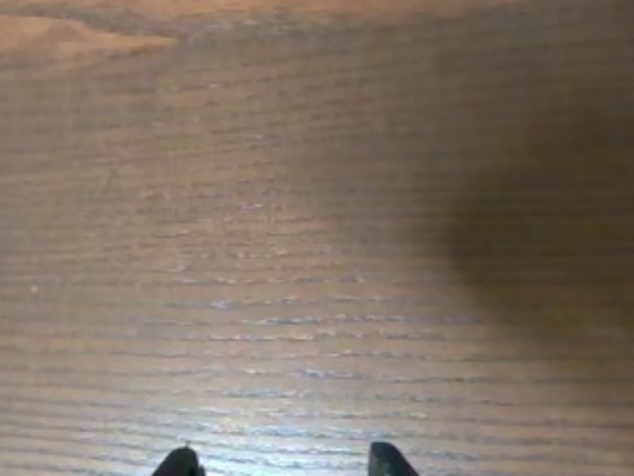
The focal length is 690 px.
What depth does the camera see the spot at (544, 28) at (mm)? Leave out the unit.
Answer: 198
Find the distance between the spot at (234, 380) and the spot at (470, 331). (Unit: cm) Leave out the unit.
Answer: 6.9
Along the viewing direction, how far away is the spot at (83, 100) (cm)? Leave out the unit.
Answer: 21.9
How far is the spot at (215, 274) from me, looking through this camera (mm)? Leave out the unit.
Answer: 205
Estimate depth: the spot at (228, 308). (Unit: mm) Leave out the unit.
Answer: 203
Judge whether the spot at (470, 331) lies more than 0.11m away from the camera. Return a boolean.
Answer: true
